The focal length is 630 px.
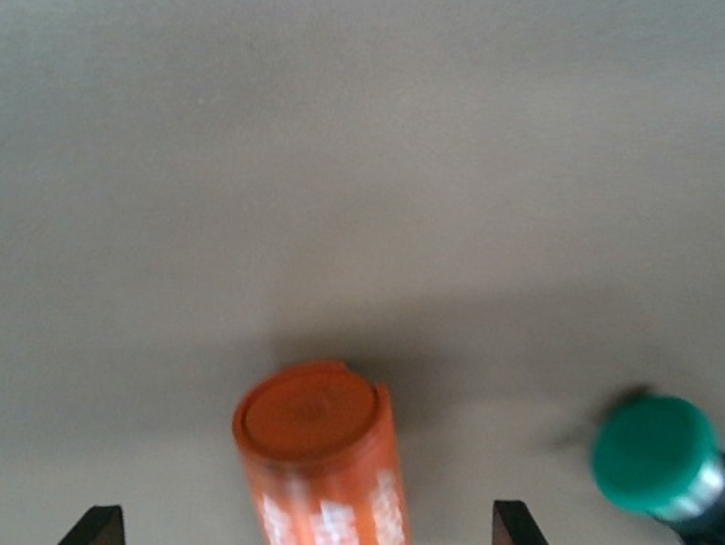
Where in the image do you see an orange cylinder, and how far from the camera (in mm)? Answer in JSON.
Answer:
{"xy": [327, 508], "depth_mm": 166}

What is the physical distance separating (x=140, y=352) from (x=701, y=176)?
16.8 cm

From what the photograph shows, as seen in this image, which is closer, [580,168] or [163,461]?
[580,168]

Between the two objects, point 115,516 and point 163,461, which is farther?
point 163,461

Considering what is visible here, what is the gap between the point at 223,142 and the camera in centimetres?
16.1

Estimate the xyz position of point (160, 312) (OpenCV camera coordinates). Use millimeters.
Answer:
(-60, 12, 185)

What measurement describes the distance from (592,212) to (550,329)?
39mm

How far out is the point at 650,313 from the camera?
188 mm

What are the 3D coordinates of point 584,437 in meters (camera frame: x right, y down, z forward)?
(0.075, 0.056, 0.210)

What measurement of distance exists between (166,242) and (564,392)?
0.432ft

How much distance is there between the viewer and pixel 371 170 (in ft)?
0.54

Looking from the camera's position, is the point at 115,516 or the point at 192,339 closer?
the point at 115,516

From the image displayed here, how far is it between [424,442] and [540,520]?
5.8cm

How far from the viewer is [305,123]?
159 millimetres

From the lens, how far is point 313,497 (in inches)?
6.44

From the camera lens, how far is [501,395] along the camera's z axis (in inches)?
7.93

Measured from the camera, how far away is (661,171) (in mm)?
166

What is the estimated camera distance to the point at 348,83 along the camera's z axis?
0.15 m
